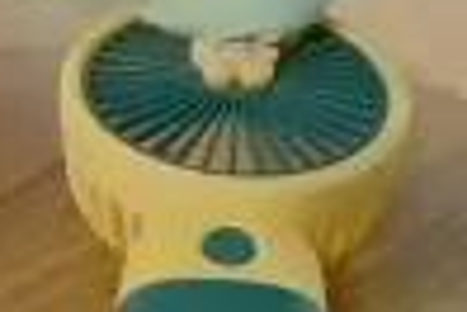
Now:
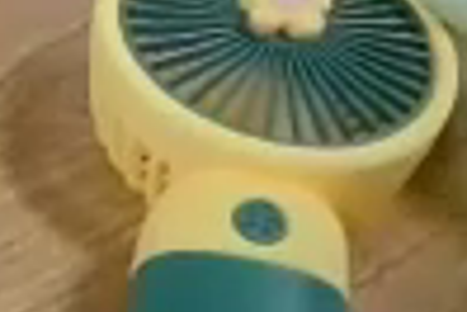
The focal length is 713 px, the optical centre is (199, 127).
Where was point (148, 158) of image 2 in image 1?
moved
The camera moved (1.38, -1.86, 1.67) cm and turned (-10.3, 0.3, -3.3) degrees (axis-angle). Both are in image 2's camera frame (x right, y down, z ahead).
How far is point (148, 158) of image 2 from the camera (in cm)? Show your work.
In image 1: it moved, so can't triangulate
Estimated depth: about 12.8 cm
